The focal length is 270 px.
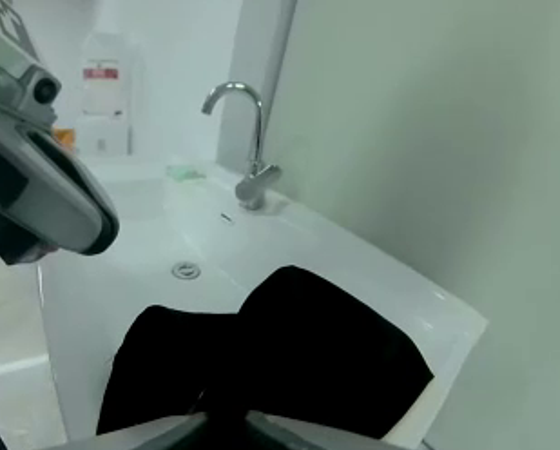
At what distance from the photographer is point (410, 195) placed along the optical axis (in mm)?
562

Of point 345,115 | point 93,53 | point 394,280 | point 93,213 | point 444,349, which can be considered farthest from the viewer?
point 93,53

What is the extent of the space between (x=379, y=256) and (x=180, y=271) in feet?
1.339

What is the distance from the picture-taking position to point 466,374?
0.466m

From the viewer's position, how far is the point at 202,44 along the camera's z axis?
0.797 m

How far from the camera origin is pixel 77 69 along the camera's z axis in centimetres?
121.2

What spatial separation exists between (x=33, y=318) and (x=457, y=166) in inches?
64.44

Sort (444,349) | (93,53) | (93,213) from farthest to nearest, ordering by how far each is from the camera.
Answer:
(93,53), (444,349), (93,213)

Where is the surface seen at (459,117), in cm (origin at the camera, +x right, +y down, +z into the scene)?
(33.8, -20.9, 48.0)

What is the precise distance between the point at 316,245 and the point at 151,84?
113.3cm

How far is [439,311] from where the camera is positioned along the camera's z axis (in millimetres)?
394

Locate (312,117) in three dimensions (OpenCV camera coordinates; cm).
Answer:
(8.9, -28.4, 72.1)

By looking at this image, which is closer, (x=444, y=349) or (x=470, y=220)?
(x=444, y=349)

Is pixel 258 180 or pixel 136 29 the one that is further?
pixel 136 29

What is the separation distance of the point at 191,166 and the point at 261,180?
368mm

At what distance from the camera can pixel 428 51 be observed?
500mm

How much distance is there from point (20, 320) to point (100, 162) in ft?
3.040

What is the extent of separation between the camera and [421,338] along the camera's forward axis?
36.4 centimetres

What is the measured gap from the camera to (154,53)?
3.555ft

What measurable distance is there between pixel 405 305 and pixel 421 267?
168mm

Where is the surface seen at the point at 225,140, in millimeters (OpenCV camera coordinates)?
(-152, -248, 784)

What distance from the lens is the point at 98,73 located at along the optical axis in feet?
3.934

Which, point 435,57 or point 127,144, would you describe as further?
point 127,144
